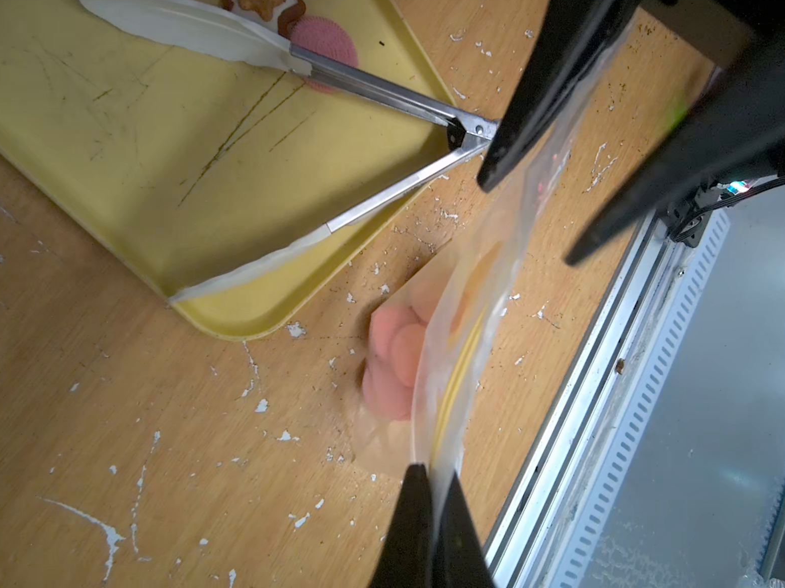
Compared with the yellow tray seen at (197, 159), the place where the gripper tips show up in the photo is lower.
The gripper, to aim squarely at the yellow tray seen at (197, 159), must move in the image up.
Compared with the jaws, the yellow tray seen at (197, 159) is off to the left.
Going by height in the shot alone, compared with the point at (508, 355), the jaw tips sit lower.
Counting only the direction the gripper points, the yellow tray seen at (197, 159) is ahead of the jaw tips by 15 centimetres.
